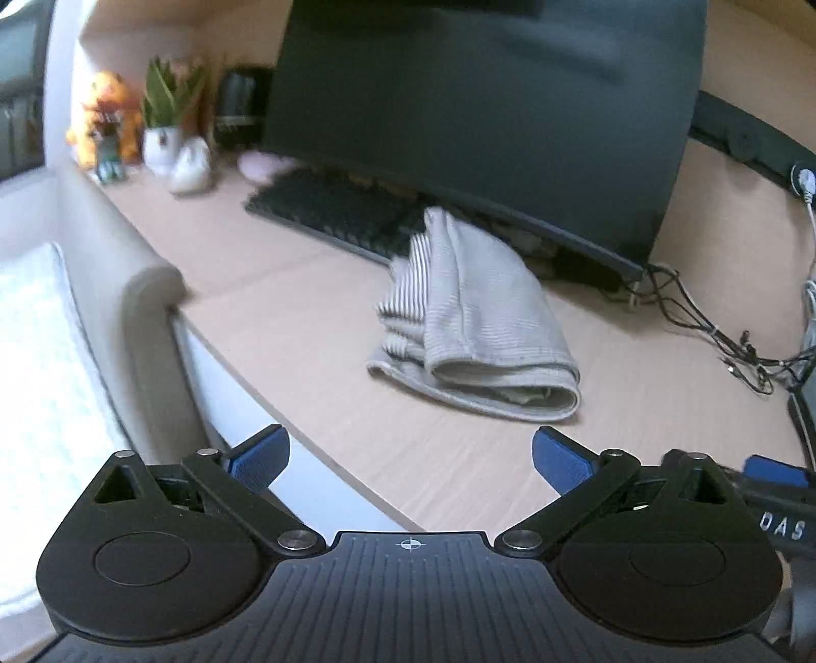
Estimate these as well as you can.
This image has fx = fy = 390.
For the dark monitor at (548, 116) to get to the black keyboard at (370, 222), it must be dragged across the image to the left.
toward the striped garment at (474, 337), the camera-relative depth direction for the black keyboard at (370, 222): closer
For the black keyboard at (370, 222) versus the striped garment at (474, 337) in the camera frame, the vertical direction is up.
the on-screen vertical direction for getting the dark monitor to the black keyboard at (370, 222) is down
